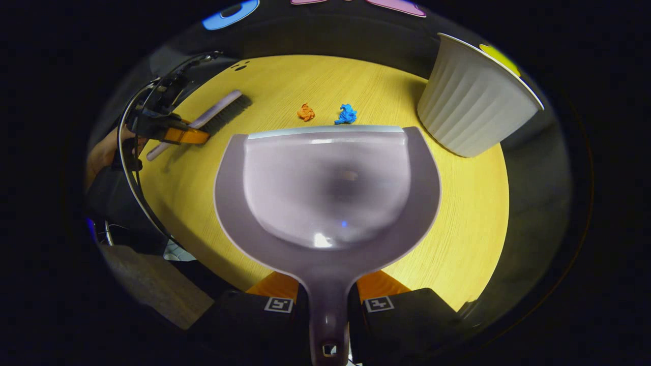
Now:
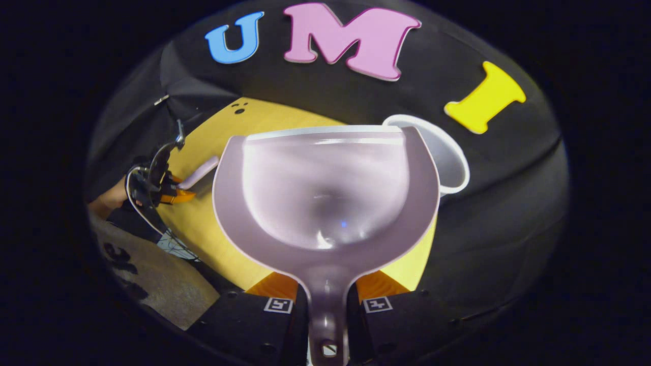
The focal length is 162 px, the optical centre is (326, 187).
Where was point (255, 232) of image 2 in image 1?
moved
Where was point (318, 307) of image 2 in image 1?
on the gripper
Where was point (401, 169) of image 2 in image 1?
moved
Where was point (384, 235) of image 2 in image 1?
moved
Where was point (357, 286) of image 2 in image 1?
on the gripper
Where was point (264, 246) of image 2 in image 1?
moved
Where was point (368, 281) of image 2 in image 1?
on the gripper
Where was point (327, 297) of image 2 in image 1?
on the gripper
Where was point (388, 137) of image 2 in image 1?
moved
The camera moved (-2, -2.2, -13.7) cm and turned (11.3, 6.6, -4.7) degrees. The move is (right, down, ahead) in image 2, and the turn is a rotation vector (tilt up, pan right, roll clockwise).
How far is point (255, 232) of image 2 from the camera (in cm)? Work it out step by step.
In image 1: it moved, so can't triangulate
Estimated depth ≈ 13.5 cm
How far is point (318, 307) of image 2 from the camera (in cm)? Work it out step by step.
In image 1: it moves with the camera, so can't triangulate
Estimated depth ≈ 6.9 cm
